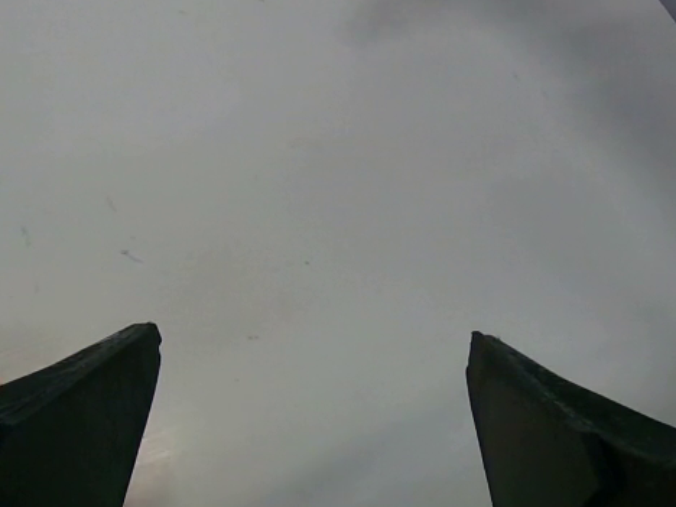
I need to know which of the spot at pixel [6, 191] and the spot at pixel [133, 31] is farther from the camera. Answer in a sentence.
In this photo, of the spot at pixel [6, 191] and the spot at pixel [133, 31], the more distant one is the spot at pixel [133, 31].
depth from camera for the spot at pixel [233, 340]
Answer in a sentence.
Judging by eye, the spot at pixel [233, 340] is 42.7 cm from the camera.
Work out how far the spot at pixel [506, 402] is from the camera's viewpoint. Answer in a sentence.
From the lens, the spot at pixel [506, 402] is about 11.5 cm away.
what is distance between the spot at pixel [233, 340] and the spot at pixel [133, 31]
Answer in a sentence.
The segment joining the spot at pixel [233, 340] and the spot at pixel [133, 31] has a length of 30.0 cm.
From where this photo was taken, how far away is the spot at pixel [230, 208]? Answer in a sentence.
The z-distance from the camera to the spot at pixel [230, 208] is 47.1 cm.
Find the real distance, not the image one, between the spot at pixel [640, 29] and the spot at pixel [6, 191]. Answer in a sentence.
A string stretched from the spot at pixel [640, 29] to the spot at pixel [6, 191] would measure 73.2 cm.
